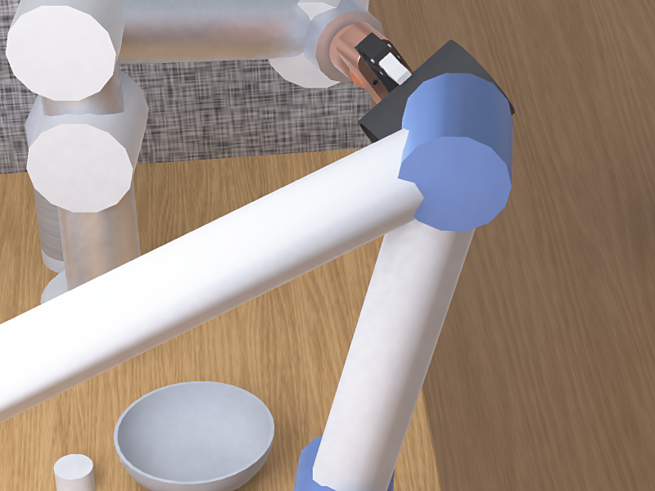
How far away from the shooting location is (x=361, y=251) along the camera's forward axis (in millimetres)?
2052

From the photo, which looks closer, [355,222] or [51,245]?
[355,222]

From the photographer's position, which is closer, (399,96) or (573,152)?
(399,96)

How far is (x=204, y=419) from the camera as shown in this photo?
1.828m

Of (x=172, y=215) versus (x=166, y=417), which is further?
(x=172, y=215)

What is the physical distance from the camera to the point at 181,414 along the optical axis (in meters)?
1.828

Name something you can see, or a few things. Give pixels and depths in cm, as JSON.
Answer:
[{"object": "bowl", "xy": [194, 437], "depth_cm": 182.4}]

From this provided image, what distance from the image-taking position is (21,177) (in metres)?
2.179

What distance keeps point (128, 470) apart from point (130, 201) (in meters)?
0.258

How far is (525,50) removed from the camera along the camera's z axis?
12.592 feet

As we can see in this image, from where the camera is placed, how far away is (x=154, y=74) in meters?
2.326

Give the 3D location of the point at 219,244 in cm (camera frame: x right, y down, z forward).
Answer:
(-6.8, -0.1, 136.8)

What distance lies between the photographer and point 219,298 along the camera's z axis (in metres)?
1.369

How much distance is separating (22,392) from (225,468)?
459mm

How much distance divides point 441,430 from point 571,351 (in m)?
0.260

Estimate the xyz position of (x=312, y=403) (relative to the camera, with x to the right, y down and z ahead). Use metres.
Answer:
(-0.013, 0.136, 1.866)

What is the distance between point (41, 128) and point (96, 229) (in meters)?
0.110

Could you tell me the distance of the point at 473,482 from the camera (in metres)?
2.889
